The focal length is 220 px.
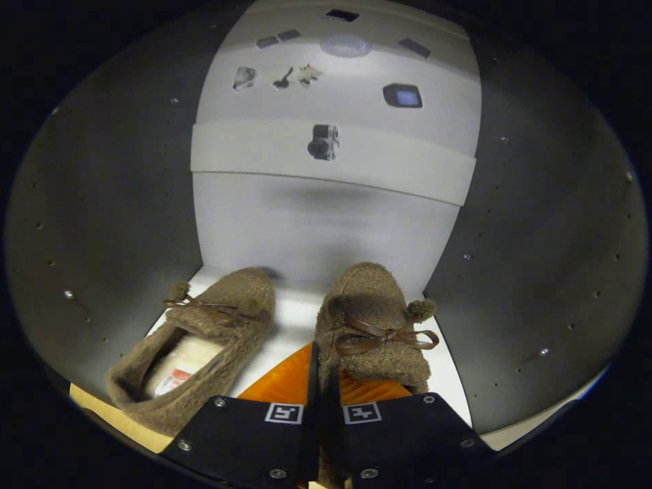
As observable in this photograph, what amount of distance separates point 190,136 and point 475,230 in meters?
0.35

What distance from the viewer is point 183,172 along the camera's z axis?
0.691 ft

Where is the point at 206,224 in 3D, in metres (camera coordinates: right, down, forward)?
(-0.156, -0.032, 0.261)

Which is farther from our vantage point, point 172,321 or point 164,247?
point 164,247

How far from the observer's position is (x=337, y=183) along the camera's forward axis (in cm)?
22.9

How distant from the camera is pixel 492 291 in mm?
162

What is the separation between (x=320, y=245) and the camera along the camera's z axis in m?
0.27

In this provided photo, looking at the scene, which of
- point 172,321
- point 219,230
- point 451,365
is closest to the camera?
point 172,321

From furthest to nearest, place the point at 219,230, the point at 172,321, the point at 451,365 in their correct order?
the point at 219,230 > the point at 451,365 > the point at 172,321

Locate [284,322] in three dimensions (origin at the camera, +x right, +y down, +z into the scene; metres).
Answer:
(-0.045, 0.099, 0.229)

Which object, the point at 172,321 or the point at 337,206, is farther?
the point at 337,206

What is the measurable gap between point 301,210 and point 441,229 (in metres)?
0.17

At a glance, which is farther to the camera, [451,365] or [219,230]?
[219,230]

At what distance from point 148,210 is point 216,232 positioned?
0.11 meters

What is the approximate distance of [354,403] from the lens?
0.226ft

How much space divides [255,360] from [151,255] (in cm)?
15.9

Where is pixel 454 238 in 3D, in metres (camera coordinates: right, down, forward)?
(0.158, -0.010, 0.243)

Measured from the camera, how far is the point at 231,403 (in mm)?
57

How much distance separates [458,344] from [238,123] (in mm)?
370

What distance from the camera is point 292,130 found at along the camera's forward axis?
204 millimetres

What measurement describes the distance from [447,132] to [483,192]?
8.6cm

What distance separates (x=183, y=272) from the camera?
24.1 cm

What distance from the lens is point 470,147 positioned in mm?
195
